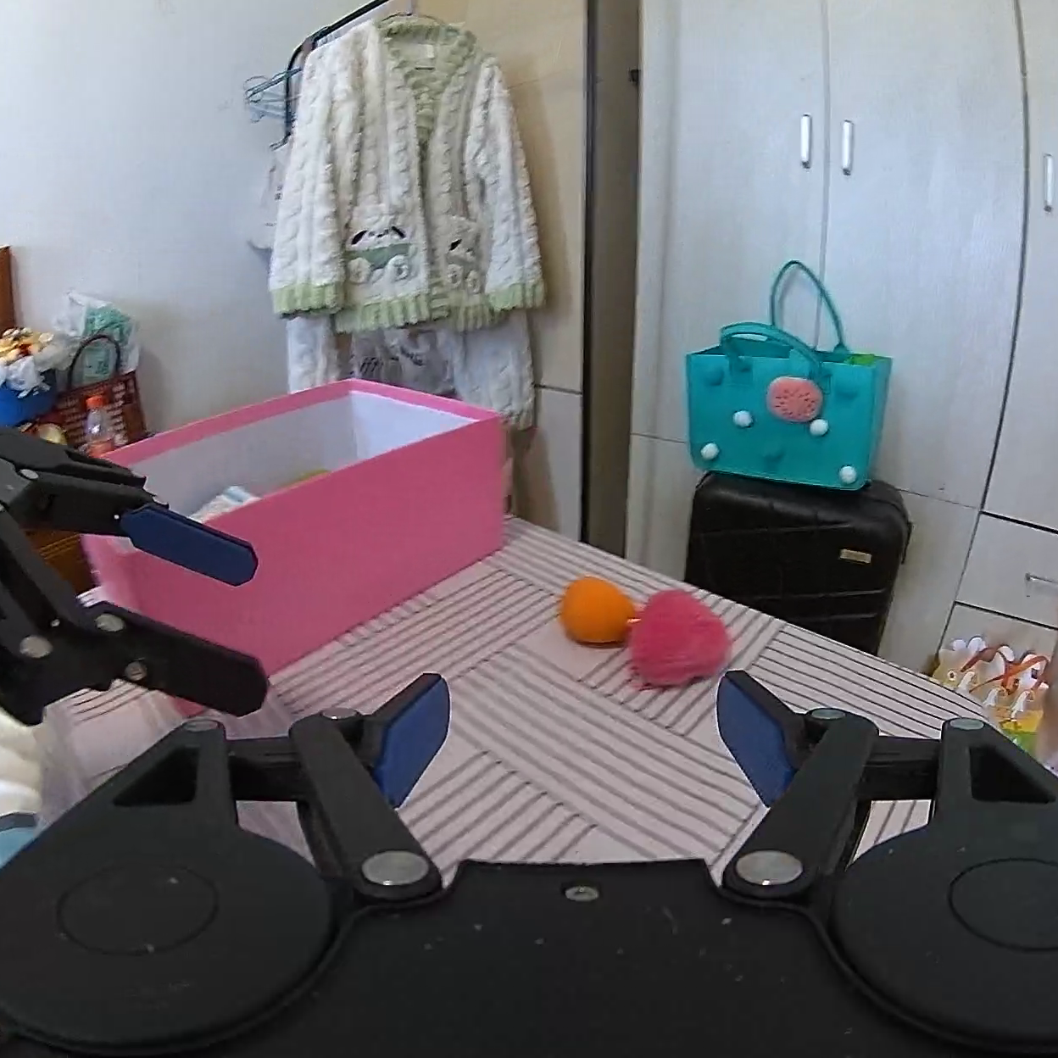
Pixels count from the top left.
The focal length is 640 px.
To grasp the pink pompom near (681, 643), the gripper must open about 6 centimetres.
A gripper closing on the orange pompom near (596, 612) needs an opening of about 4 centimetres.
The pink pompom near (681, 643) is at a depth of 35 centimetres.
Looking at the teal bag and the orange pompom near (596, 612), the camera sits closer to the orange pompom.
